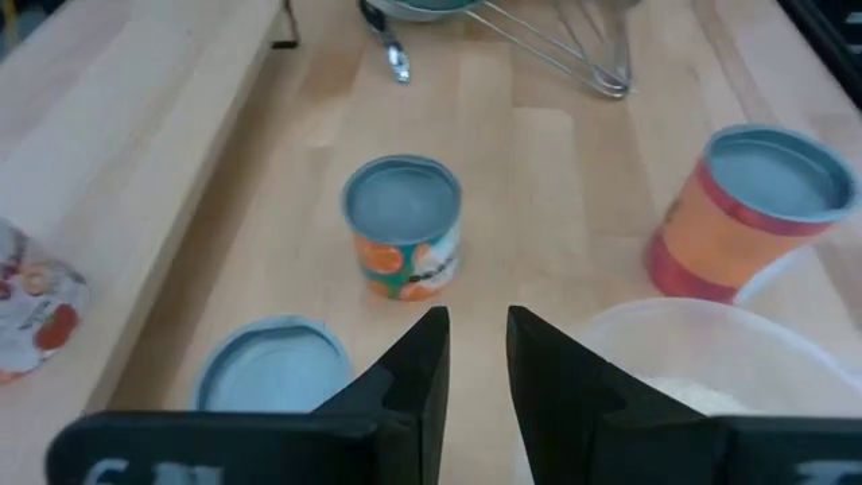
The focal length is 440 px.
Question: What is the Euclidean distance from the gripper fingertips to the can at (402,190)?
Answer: Around 147 mm.

